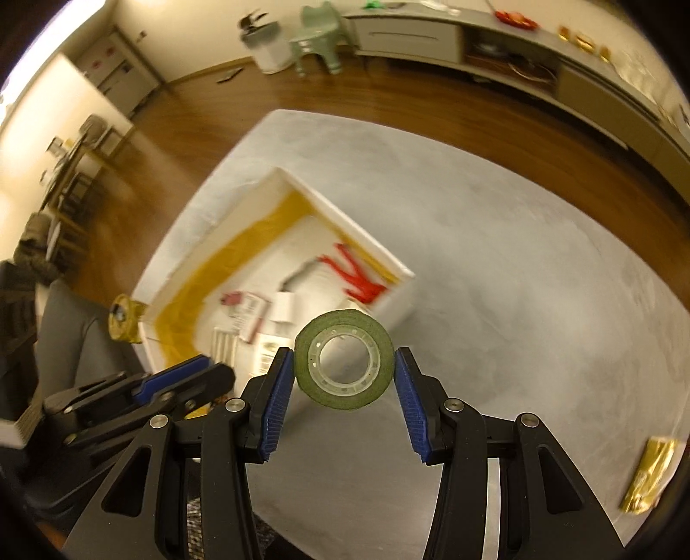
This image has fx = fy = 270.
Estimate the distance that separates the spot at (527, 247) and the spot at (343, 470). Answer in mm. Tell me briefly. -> Roughly 399 mm in a straight line.
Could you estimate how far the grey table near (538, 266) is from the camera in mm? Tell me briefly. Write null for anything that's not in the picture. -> Close to 301 mm.
